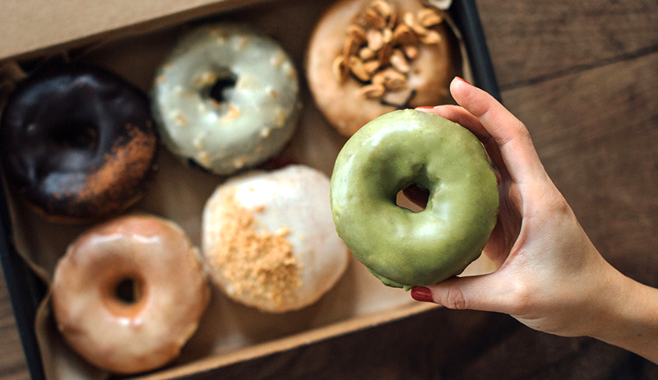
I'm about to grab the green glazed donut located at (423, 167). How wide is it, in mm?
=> That'd be about 88 millimeters.
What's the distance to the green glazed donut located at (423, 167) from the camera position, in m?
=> 0.282 meters or so.
